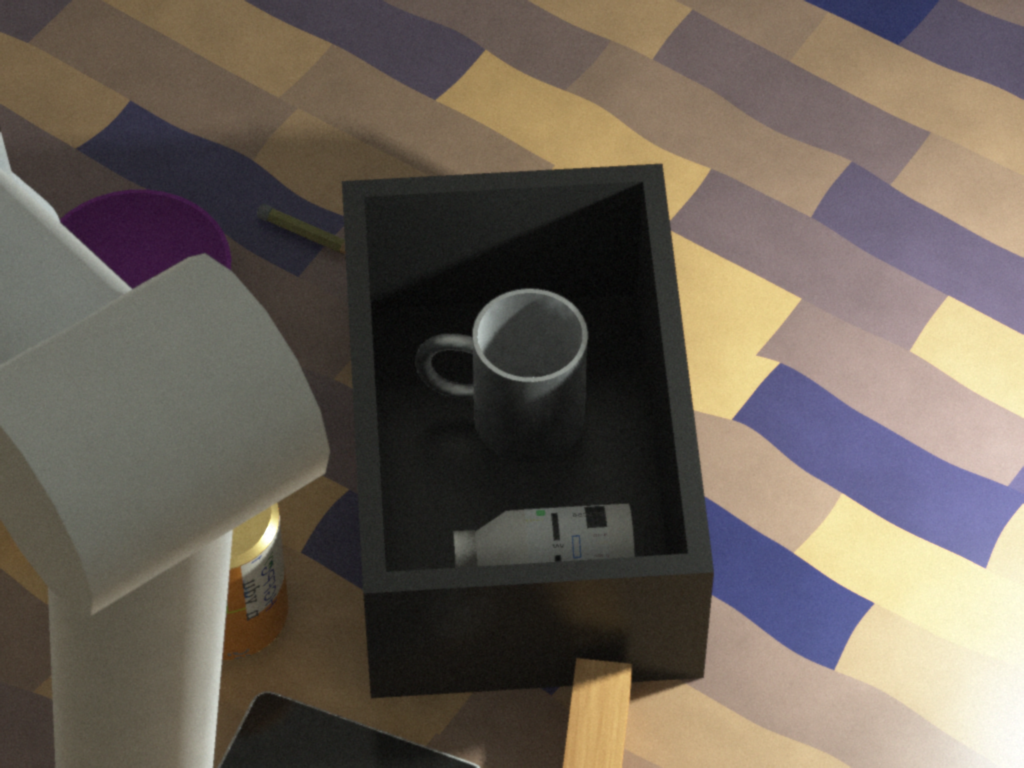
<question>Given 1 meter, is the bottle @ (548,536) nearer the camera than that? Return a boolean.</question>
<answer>False</answer>
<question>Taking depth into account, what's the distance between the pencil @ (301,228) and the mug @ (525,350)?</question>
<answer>Around 0.19 meters.</answer>
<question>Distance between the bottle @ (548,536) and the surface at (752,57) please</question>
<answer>Around 0.45 meters.</answer>
